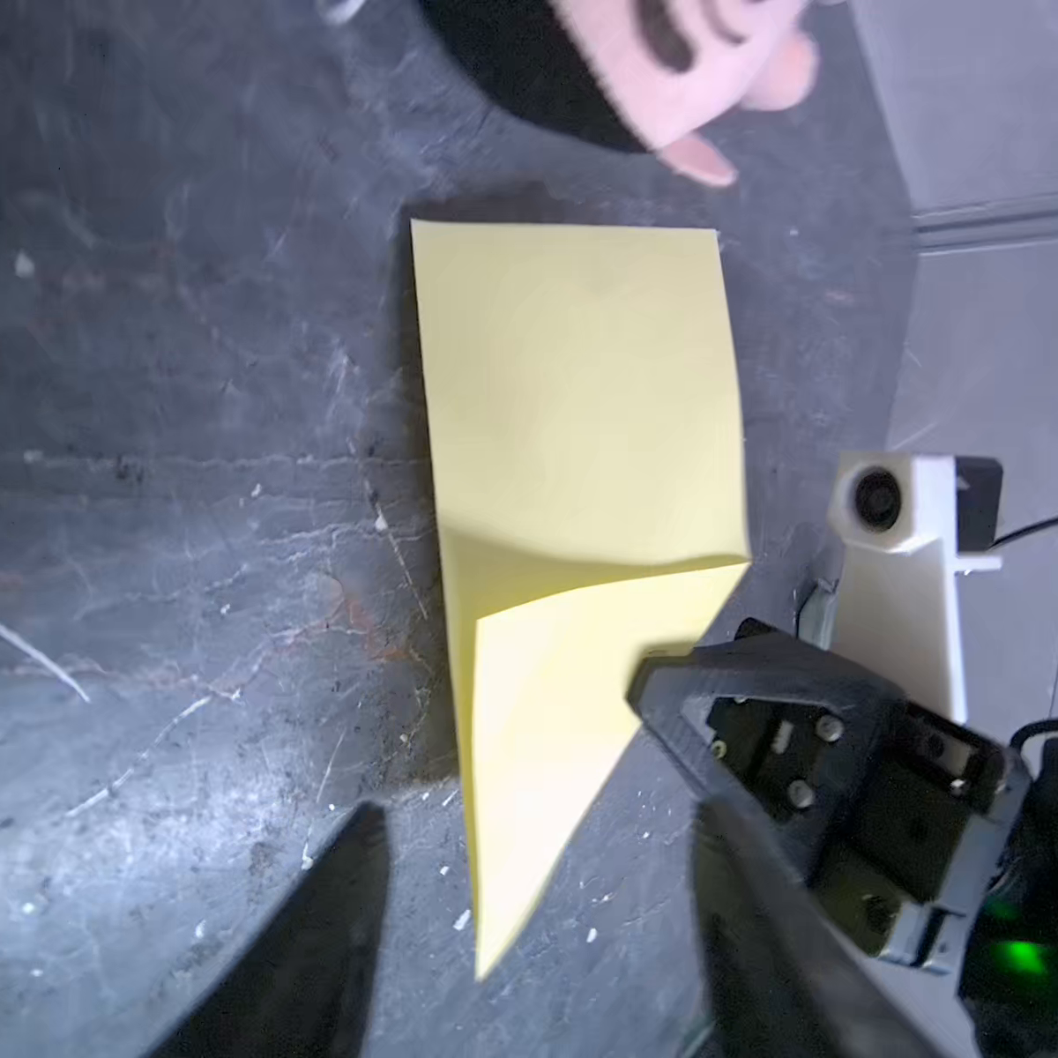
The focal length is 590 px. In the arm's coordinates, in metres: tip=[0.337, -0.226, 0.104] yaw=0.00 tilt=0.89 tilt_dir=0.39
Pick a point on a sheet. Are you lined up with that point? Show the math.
Sheet: pixel (577, 413)
Where the gripper would land, going straight down: (265, 672)
Offset right in the image: about 0.065 m
Offset up in the image: about 0.062 m
Image right, in the arm's axes = (cos(yaw), sin(yaw)) = (cos(0.00), sin(0.00)) = (1.000, 0.000)
Image up, in the arm's axes = (-sin(yaw), cos(yaw)) = (0.000, 1.000)
Move = offset right * image right + offset up * image up = 0.065 * (1.000, 0.000) + 0.062 * (0.000, 1.000) = (0.065, 0.062) m
New position = tip + move = (0.337, -0.226) + (0.065, 0.062) = (0.402, -0.164) m
Distance to move = sqrt(0.065^2 + 0.062^2) = 0.090 m
Lined up (within 0.02 m)? 0.090 >= 0.02, so no
